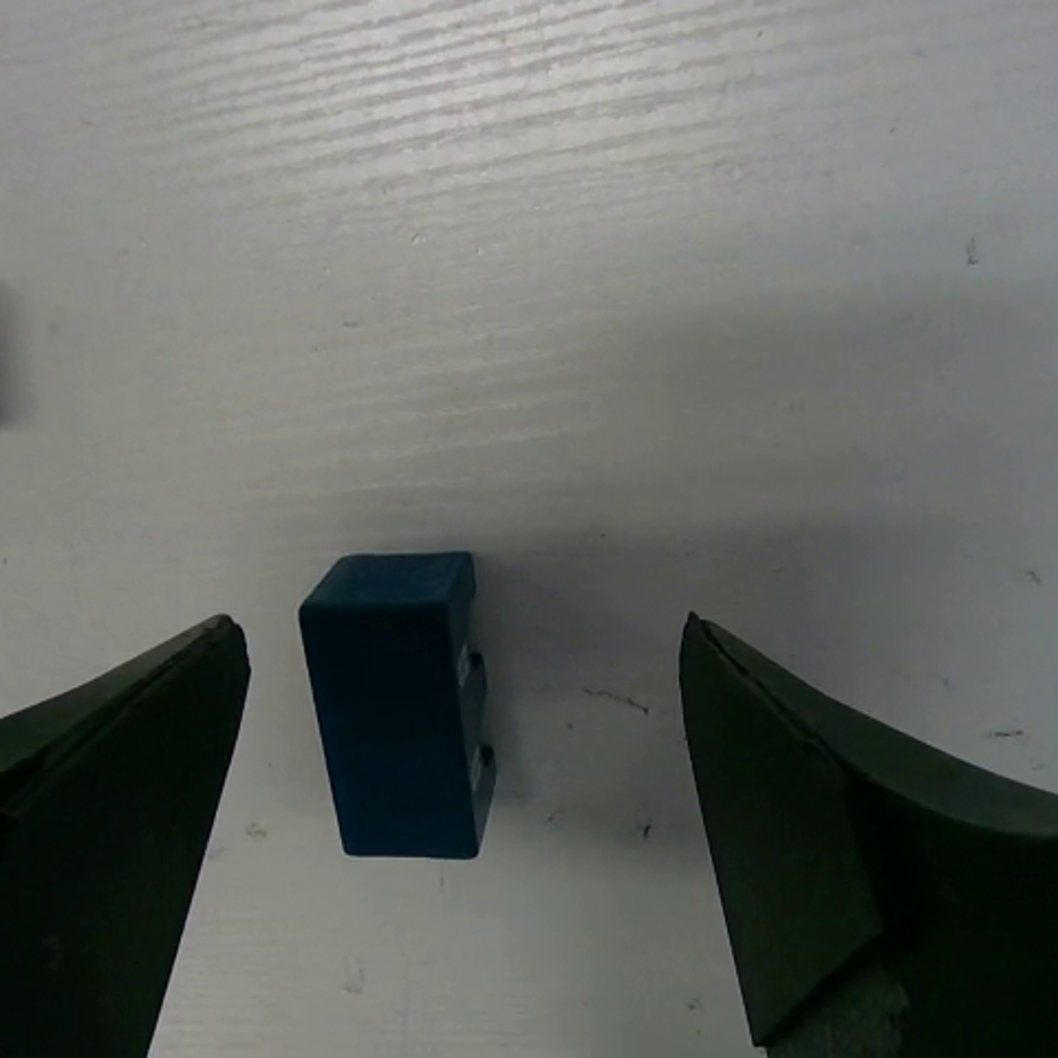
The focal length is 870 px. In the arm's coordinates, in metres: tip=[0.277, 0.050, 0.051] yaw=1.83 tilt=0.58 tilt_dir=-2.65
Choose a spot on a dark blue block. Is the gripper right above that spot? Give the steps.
Dark blue block: at (397, 673)
Spot straight below the gripper: (497, 560)
Error right in the picture ≈ -0.015 m
Error up in the picture ≈ -0.015 m
Picture right, in the arm's axes = (cos(yaw), sin(yaw)) = (cos(1.83), sin(1.83)) = (-0.256, 0.967)
Picture up, in the arm's axes = (-sin(yaw), cos(yaw)) = (-0.967, -0.256)
Move = error right × picture right + error up × picture up = -0.015 × (-0.256, 0.967) + (-0.015) × (-0.967, -0.256) = (0.018, -0.011) m
Target = tip + move = (0.277, 0.050) + (0.018, -0.011) = (0.295, 0.039) m
Distance to move = √(0.018² + (-0.011)²) = 0.021 m
Lined up (within 0.02 m)? 0.021 ≥ 0.02, so no
